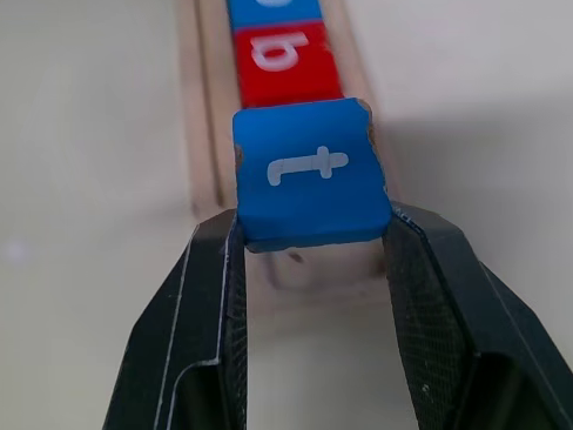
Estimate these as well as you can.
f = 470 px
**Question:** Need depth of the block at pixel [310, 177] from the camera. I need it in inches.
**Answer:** roughly 3.9 inches

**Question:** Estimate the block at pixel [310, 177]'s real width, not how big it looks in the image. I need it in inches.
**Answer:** roughly 1.2 inches

